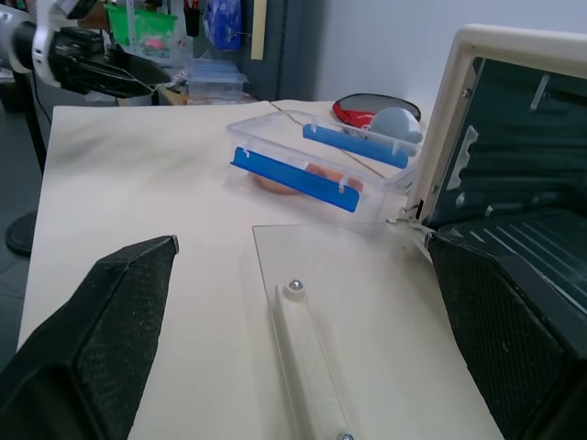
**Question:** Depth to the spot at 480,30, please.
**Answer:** approximately 233 mm

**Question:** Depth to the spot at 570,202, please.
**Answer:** approximately 356 mm

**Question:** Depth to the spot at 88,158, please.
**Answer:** approximately 450 mm

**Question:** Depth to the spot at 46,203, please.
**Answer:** approximately 355 mm

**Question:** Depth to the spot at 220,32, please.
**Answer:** approximately 1156 mm

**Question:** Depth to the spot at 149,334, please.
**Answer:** approximately 81 mm

